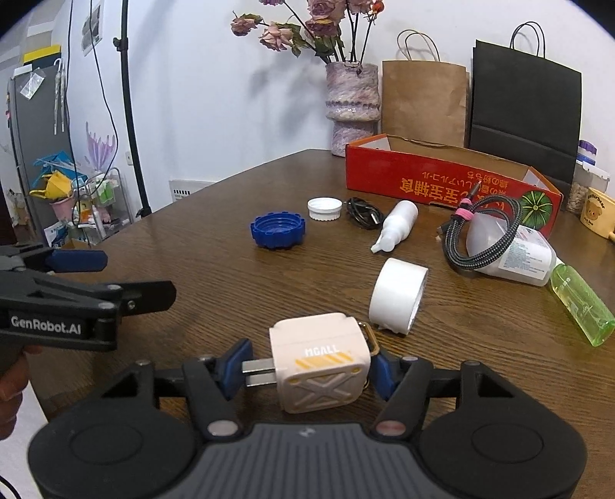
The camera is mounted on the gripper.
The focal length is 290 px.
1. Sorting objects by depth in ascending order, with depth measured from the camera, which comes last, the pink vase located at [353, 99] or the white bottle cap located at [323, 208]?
the pink vase
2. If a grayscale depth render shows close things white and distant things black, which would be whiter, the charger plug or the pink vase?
the charger plug
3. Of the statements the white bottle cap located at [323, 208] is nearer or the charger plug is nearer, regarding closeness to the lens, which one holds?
the charger plug is nearer
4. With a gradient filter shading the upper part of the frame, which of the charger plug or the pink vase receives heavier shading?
the pink vase
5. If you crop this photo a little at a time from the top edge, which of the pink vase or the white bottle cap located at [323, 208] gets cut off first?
the pink vase
